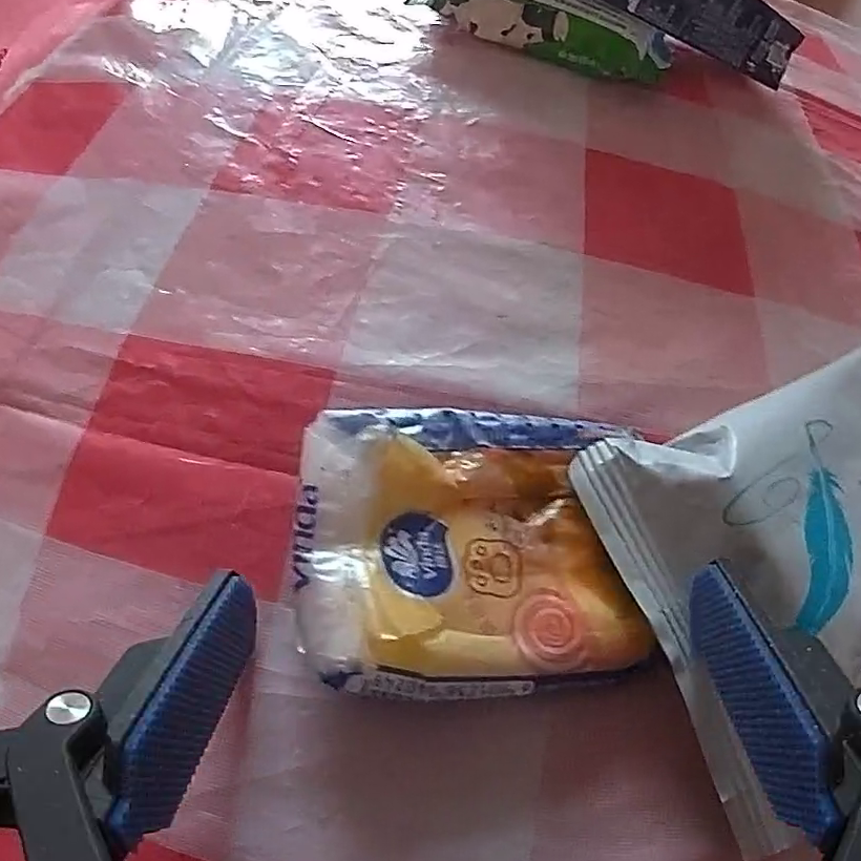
Using top-left origin pixel coordinates, which of the green packet at <524, 8> or the blue feather has the minimum vertical coordinate? Answer: The green packet.
If objects in the photo were listed from top to bottom, which of the blue feather or the green packet at <524, 8> would come later? Answer: The blue feather.
Which sits closer to the frame's left border: the green packet at <524, 8> or the blue feather? Answer: The green packet.
Which would a tape measure from the camera show a bigger reading for, the green packet at <524, 8> or the blue feather? Answer: The green packet.
Which side of the yellow tissue packet at <448, 568>, right or left in the camera view, faces away from the blue feather? Answer: Left.
Which half of the photo should I crop off to remove the part of the pink cover at <268, 198>, right or left? Answer: Left.
